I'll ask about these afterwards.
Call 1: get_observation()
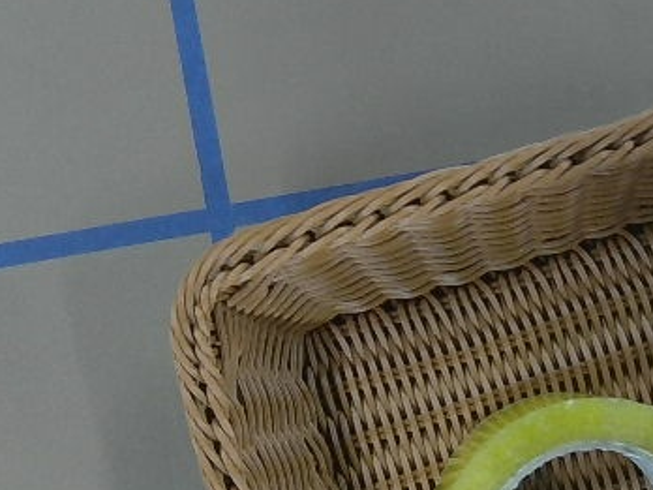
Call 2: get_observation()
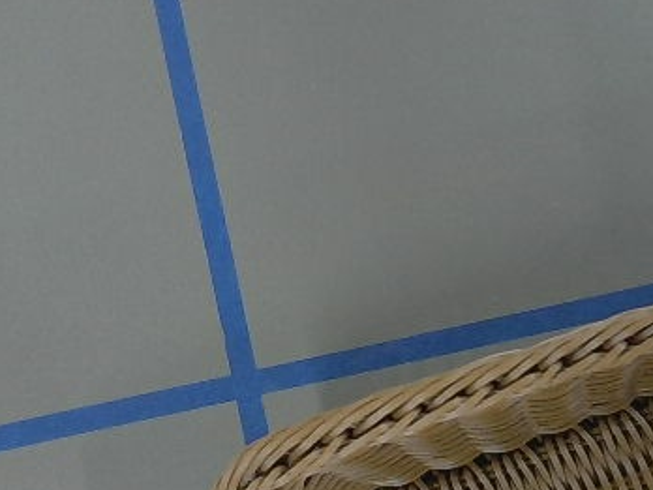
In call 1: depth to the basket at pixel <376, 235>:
0.30 meters
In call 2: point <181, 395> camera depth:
0.35 meters
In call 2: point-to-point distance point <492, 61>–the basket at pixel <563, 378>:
0.15 meters
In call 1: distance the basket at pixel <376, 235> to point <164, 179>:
0.12 meters
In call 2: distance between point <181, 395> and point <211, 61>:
0.14 meters
